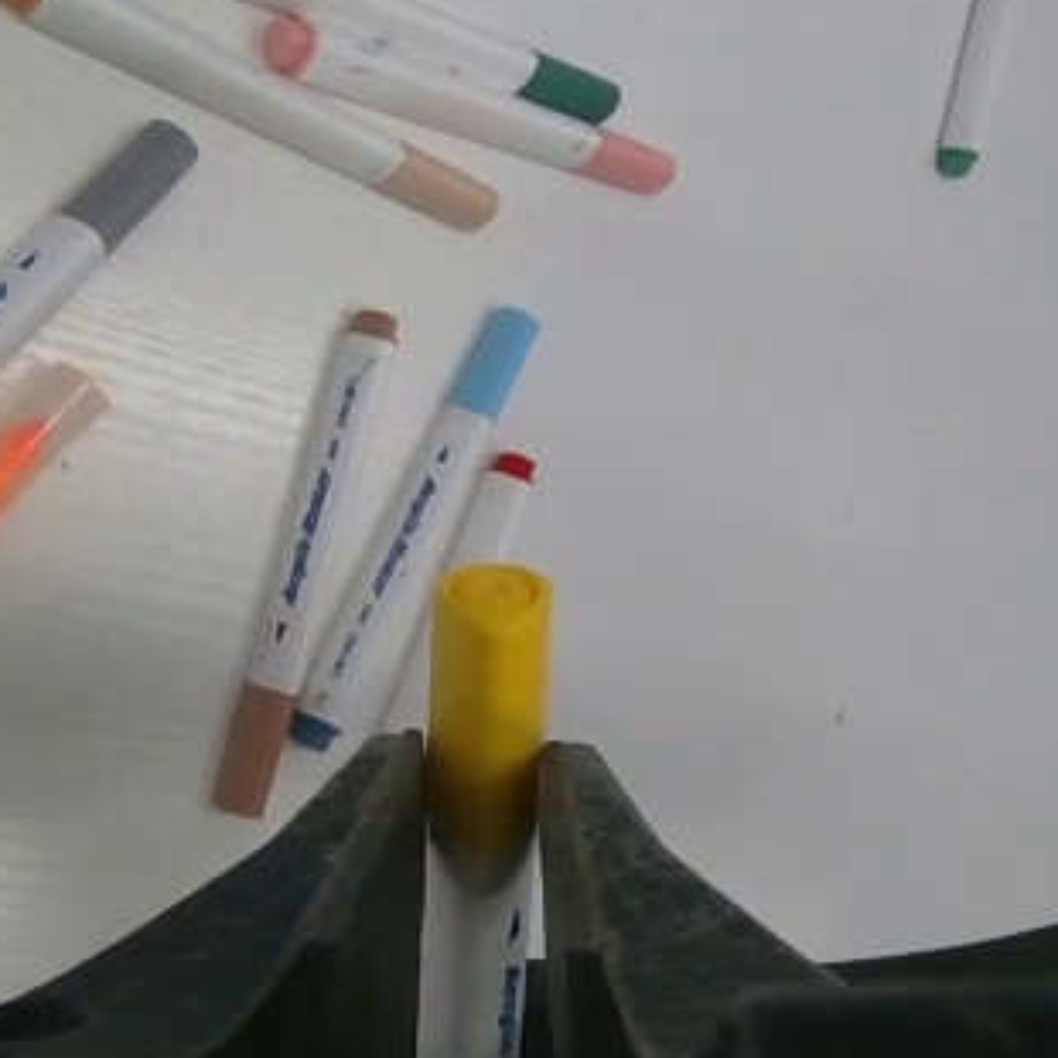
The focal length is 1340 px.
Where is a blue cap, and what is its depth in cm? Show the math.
Position in the image: (482, 383)
Opposite edges: (472, 408), (521, 310)
Size in pixels = sqrt((521 - 472)^2 + (408 - 310)^2) = 110 px
Real size ≈ 2.9 cm
Depth = focal length * real size / size in pixels = 1340 * 2.9 / 110 = 35.3 cm
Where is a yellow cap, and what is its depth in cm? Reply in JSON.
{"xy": [493, 605], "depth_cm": 13.3}
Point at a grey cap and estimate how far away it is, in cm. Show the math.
Position in the image: (158, 158)
Opposite edges: (90, 224), (182, 133)
Size in pixels = sqrt((182 - 90)^2 + (224 - 133)^2) = 129 px
Real size ≈ 2.8 cm
Depth = focal length * real size / size in pixels = 1340 * 2.8 / 129 = 29.1 cm
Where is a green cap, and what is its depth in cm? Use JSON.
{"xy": [568, 90], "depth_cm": 33.9}
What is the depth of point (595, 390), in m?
0.372
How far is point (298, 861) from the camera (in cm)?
10.5
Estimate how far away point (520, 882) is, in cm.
15.2
